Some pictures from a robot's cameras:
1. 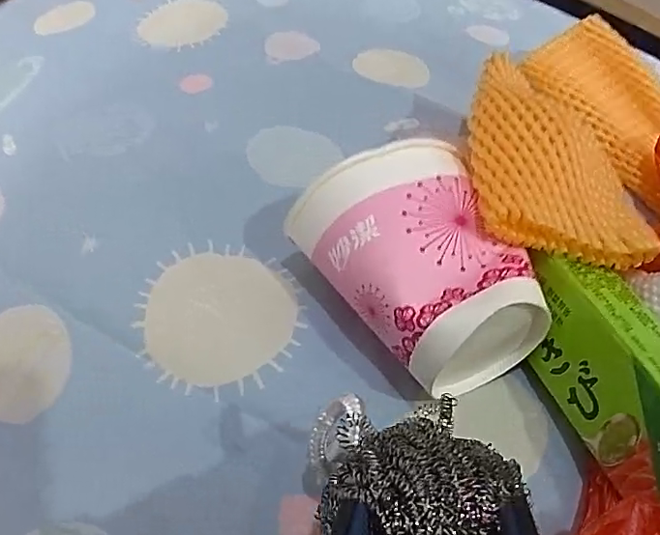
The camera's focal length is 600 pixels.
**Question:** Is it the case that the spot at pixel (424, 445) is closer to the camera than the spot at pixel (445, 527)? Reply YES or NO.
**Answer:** NO

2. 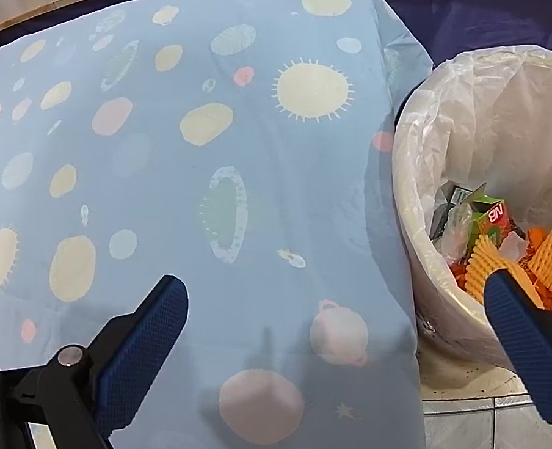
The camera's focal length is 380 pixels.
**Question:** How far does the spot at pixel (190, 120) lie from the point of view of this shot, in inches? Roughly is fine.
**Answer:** around 12 in

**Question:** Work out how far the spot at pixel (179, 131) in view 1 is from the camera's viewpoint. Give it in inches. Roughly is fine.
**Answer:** around 12 in

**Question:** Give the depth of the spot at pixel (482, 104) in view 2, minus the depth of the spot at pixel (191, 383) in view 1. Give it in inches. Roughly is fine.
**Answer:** 2 in

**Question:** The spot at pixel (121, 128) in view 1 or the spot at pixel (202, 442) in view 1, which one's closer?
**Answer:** the spot at pixel (202, 442) in view 1

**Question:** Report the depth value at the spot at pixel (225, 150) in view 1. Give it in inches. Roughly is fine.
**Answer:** around 11 in

